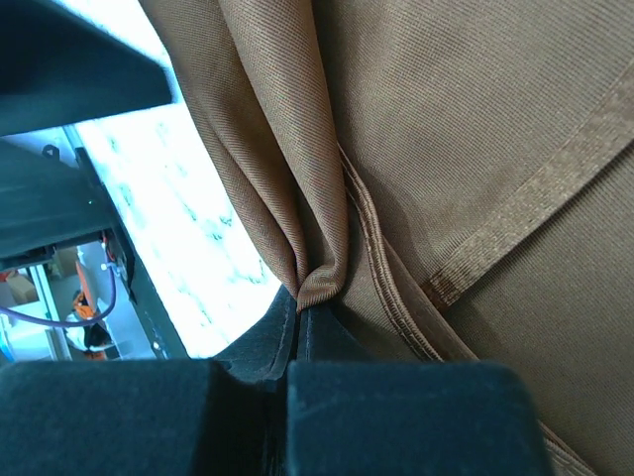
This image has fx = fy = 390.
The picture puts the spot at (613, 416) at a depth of 8 centimetres.
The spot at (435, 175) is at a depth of 9 centimetres.
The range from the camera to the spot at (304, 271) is 12 centimetres.
